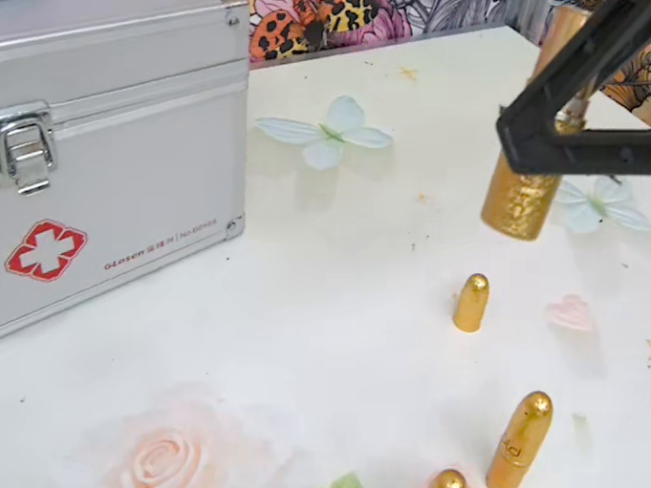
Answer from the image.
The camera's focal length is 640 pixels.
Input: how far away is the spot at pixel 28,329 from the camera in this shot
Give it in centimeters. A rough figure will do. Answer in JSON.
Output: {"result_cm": 40}
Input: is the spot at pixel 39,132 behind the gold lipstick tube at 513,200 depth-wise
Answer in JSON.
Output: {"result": true}
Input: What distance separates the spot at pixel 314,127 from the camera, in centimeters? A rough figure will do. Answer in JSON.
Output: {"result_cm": 59}
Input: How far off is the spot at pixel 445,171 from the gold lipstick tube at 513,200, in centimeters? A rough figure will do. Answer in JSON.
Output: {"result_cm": 39}
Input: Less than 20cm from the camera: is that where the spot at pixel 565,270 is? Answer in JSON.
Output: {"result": false}
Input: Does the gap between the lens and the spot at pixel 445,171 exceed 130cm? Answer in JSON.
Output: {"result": false}
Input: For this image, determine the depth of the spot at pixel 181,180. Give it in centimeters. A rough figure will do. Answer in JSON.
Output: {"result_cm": 41}
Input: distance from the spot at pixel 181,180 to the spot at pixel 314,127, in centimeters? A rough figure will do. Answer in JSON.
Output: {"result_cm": 20}
